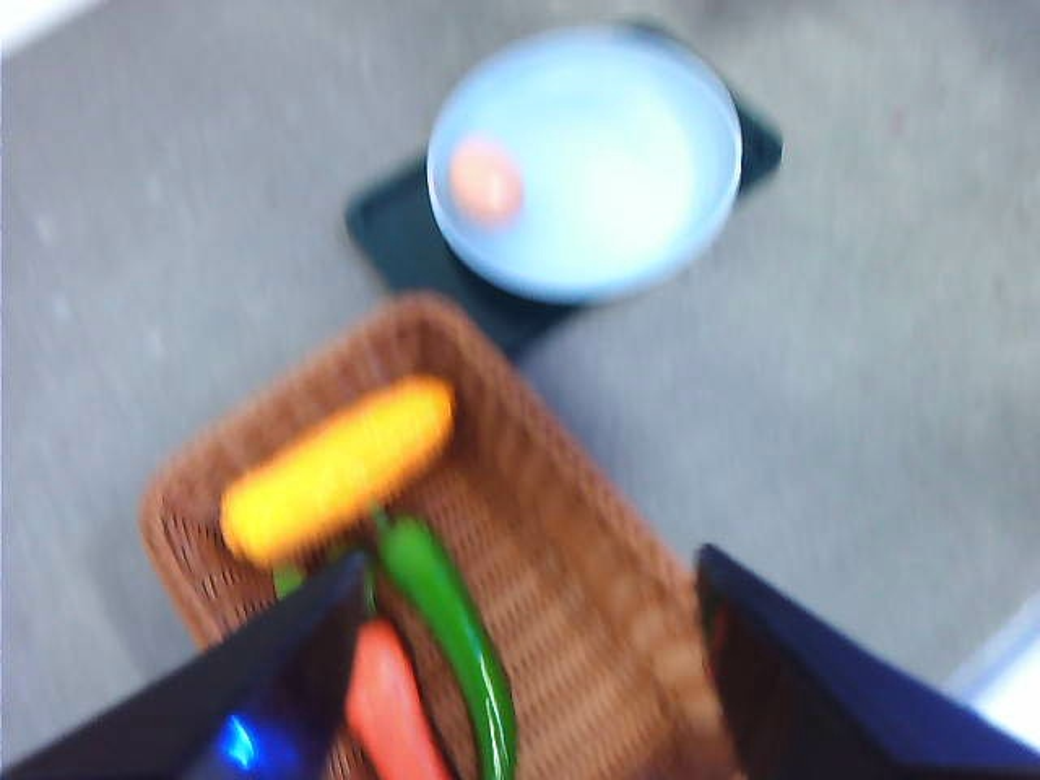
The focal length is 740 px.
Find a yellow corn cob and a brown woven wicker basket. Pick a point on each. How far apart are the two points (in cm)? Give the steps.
Yellow corn cob: pixel (348, 463), depth ≈ 38.5 cm
Brown woven wicker basket: pixel (587, 605), depth ≈ 38.9 cm
Offset across the image ≈ 14.5 cm
Depth offset = 38.9 − 38.5 = 0.4 cm
Straight-line distance = √(offset across the image² + depth offset²) = √(14.5² + 0.4²) = 14.5 cm
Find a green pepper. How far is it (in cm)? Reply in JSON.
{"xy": [416, 561], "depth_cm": 37.2}
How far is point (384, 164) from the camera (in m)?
0.542
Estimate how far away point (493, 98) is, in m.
0.531
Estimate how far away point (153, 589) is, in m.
0.426
